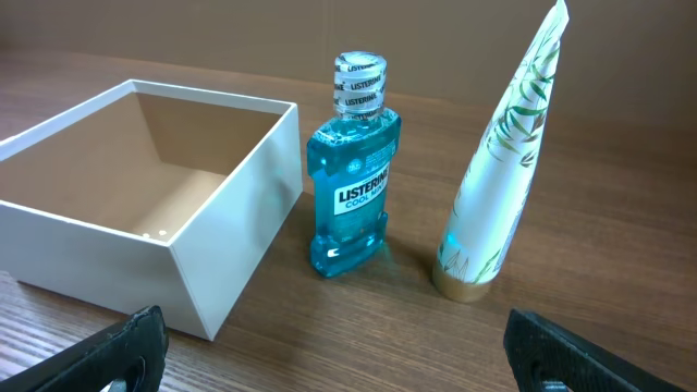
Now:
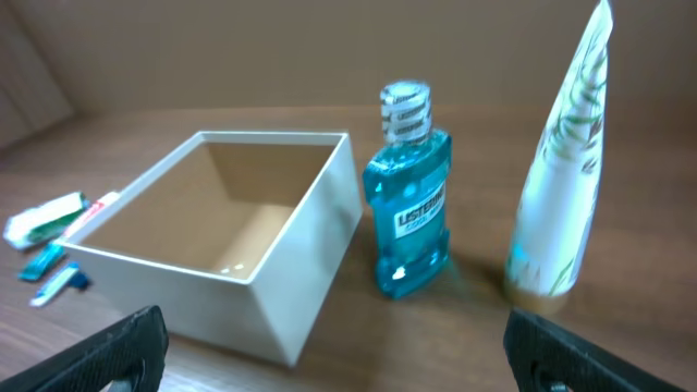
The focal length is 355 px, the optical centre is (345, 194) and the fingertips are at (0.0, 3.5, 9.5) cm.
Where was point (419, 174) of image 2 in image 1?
[365, 150]
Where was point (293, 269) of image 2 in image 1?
[222, 238]
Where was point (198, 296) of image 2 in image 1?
[110, 260]
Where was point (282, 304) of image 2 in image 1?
[206, 274]
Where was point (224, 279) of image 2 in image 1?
[141, 239]
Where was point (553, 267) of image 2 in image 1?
[481, 256]
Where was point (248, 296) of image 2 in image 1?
[168, 261]
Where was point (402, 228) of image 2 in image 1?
[342, 204]
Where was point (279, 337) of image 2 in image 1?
[199, 308]
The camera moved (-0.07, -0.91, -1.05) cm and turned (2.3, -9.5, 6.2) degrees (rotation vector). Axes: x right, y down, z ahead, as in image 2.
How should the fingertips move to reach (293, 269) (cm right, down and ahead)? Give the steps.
Match in image 1: (222, 238)
Lens distortion: small
Without the rotation = (222, 238) rotated by (-2.3, 9.5, -6.2) degrees = (290, 260)
Shift in y = 260 - 269 = -9 px, too small to triangulate
Depth: about 25.3 cm
Right of the camera = (x - centre x) * depth / focal length = (293 - 345) * 25.3 / 355 = -3.7 cm
Down from the camera = (y - centre y) * depth / focal length = (269 - 194) * 25.3 / 355 = 5.3 cm
From the fingertips = (right, down, depth) - fingertips = (-3.7, 5.3, 25.3) - (0.0, 3.5, 9.5) = (-3.7, 1.8, 15.8) cm
Between the fingers? no
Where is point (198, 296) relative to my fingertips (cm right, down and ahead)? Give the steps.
Match in image 1: (110, 260)
Lens distortion: small
Without the rotation = (110, 260) rotated by (-2.3, 9.5, -6.2) degrees = (193, 289)
Shift in y = 289 - 296 = -7 px, too small to triangulate
Depth: about 24.6 cm
Right of the camera = (x - centre x) * depth / focal length = (198 - 345) * 24.6 / 355 = -10.2 cm
Down from the camera = (y - centre y) * depth / focal length = (296 - 194) * 24.6 / 355 = 7.1 cm
From the fingertips = (right, down, depth) - fingertips = (-10.2, 7.1, 24.6) - (0.0, 3.5, 9.5) = (-10.2, 3.6, 15.1) cm
Between the fingers? no
